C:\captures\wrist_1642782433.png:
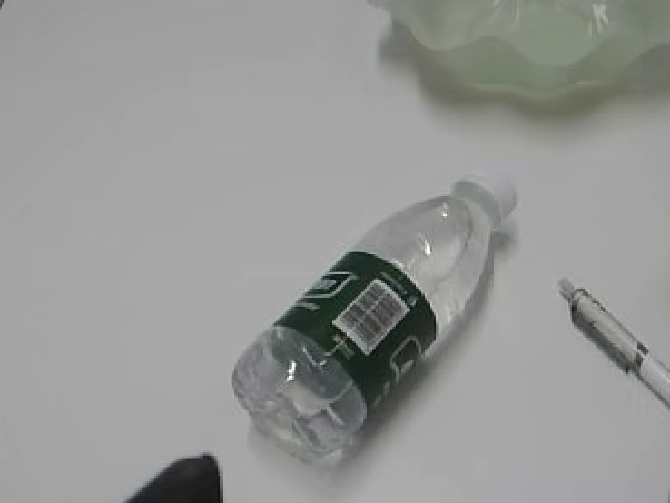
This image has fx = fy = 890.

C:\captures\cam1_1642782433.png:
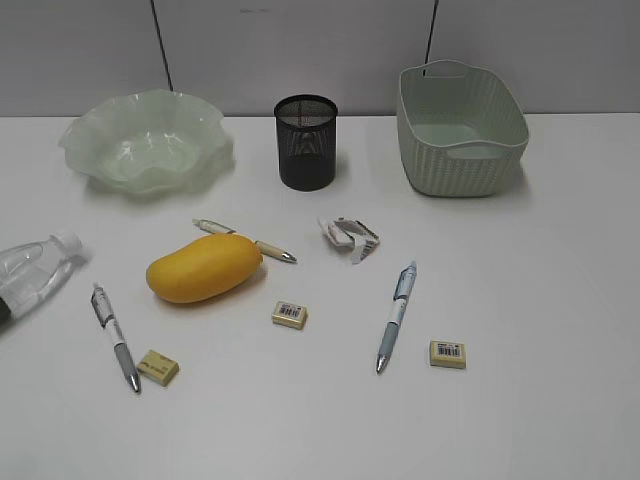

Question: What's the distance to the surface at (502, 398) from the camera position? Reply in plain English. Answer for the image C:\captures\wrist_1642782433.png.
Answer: About 16 in from the camera.

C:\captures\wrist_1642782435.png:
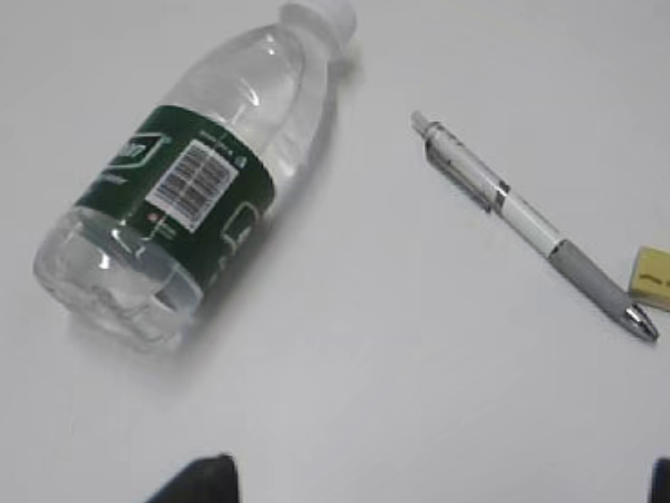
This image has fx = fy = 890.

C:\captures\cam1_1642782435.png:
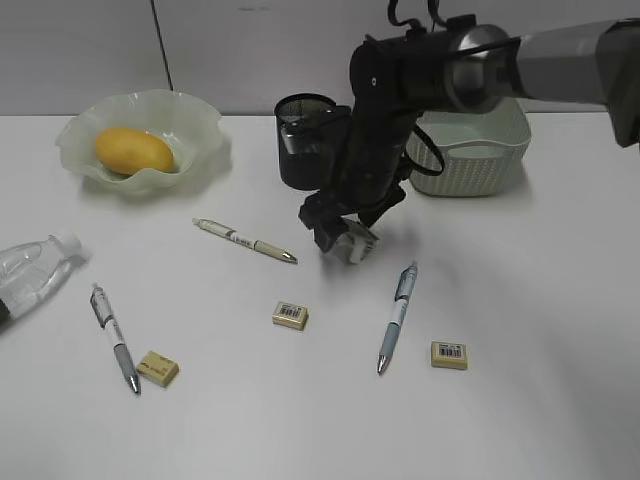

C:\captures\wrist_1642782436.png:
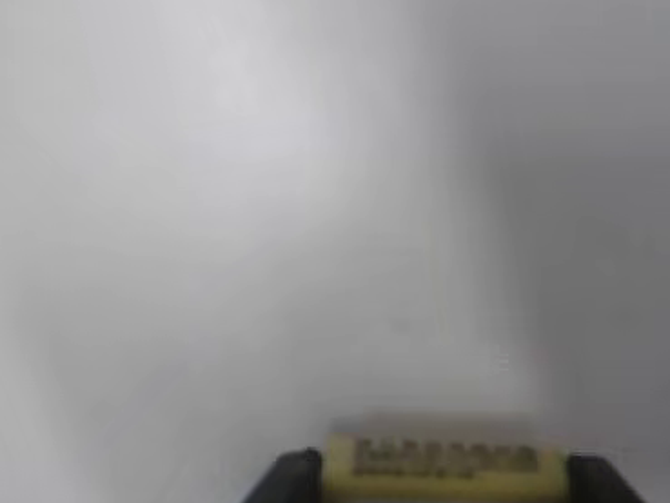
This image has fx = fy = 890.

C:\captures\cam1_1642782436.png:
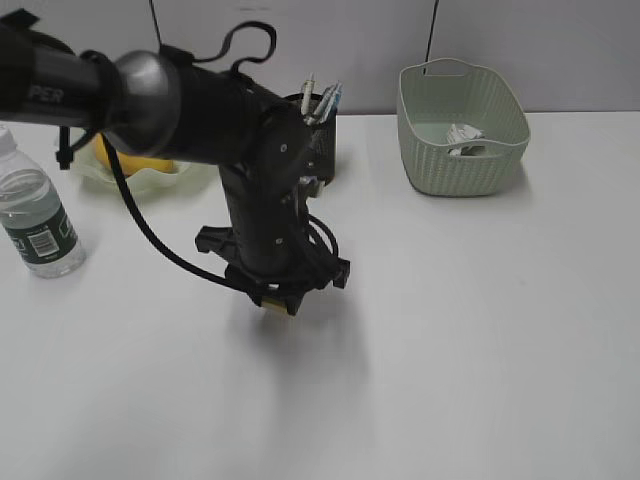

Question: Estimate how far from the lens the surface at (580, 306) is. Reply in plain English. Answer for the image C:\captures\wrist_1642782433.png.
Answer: Roughly 17 in.

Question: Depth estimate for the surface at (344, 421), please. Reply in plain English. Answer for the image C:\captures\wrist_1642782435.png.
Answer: The surface at (344, 421) sits about 14 in away.

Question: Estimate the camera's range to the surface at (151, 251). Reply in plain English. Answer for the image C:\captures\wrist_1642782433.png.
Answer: It's 20 in away.

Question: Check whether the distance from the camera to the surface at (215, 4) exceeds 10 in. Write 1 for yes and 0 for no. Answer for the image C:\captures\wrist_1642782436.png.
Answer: 0

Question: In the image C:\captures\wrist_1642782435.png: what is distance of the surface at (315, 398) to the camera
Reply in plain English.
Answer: 14 in from the camera.

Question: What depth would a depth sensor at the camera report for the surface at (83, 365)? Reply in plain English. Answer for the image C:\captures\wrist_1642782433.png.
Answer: 18 in.

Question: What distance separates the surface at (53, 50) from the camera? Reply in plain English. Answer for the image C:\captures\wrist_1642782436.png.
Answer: The depth is 5 in.

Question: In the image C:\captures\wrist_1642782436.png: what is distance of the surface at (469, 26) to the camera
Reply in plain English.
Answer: The depth is 5 in.

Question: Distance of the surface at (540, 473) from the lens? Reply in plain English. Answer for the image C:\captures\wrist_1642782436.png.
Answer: Depth: 4 in.

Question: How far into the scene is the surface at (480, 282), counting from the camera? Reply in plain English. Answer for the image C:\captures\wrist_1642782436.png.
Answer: It's about 5 in away.

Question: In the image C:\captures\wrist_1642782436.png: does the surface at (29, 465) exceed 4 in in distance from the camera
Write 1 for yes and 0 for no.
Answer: 1

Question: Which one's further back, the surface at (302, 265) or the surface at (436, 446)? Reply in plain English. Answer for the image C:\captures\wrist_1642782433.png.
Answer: The surface at (302, 265) is the more distant one.

